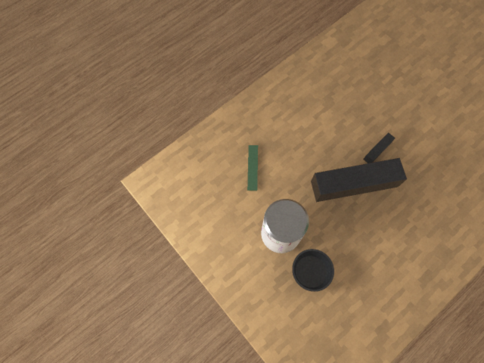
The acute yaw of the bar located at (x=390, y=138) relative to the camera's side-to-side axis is 45 degrees.
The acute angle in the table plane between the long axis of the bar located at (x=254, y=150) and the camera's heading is 2 degrees.
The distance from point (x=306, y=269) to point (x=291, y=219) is 5.1 inches.
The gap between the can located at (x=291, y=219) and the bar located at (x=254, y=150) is 2.3 inches.
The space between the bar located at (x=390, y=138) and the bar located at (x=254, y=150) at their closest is 8.4 inches.
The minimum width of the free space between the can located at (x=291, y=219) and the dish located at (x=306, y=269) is 0.5 inches.
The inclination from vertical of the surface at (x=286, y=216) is 90 degrees.
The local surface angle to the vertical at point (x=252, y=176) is 90 degrees.
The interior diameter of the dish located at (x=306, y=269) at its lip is 2.7 inches.
